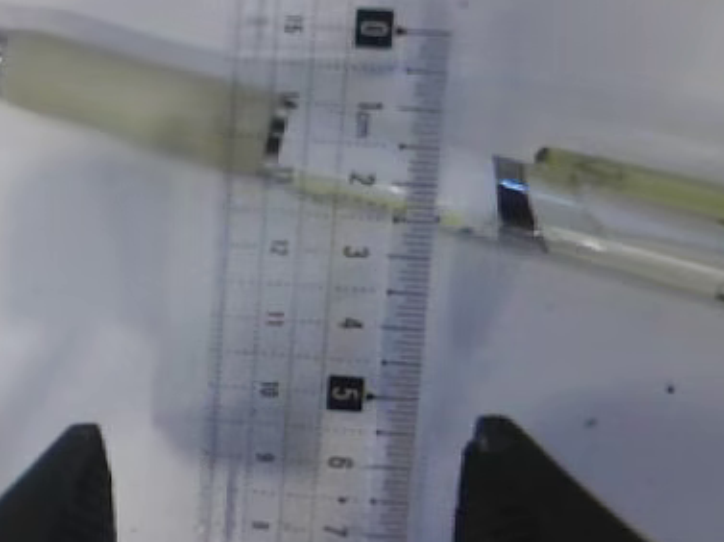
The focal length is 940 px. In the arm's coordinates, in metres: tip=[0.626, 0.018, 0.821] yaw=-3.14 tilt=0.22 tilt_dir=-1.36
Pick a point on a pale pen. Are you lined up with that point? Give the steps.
Pale pen: pixel (114, 85)
Where the gripper would land: (283, 383)
Error right in the picture ≈ -0.024 m
Error up in the picture ≈ 0.045 m
Picture right, in the arm's axes = (cos(yaw), sin(yaw)) = (cos(-3.14), sin(-3.14)) = (-1.000, -0.002)
Picture up, in the arm's axes = (-sin(yaw), cos(yaw)) = (0.002, -1.000)
Move = error right × picture right + error up × picture up = -0.024 × (-1.000, -0.002) + 0.045 × (0.002, -1.000) = (0.024, -0.045) m
Target = tip + move = (0.626, 0.018) + (0.024, -0.045) = (0.650, -0.027) m
Length of the move = √(0.024² + (-0.045)²) = 0.051 m
Lined up (within 0.02 m)? 0.051 ≥ 0.02, so no
